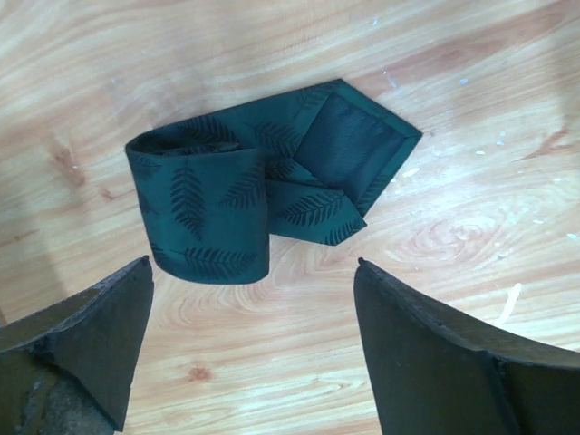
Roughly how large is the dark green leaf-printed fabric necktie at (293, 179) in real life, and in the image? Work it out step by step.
Real size ≈ 15.1 cm
Opposite edges: (144, 221), (413, 147)
Size in pixels = √((413 - 144)² + (221 - 147)²) = 279 px
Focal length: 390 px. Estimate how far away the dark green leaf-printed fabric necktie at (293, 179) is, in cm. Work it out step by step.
Depth = focal length · real size / size in pixels = 390 · 15.1 / 279 = 21.1 cm
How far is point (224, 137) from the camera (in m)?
0.23
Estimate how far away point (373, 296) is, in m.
0.12
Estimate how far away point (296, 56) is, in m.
0.21
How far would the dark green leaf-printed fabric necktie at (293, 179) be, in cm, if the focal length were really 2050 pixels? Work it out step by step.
Depth = focal length · real size / size in pixels = 2050 · 15.1 / 279 = 110.9 cm
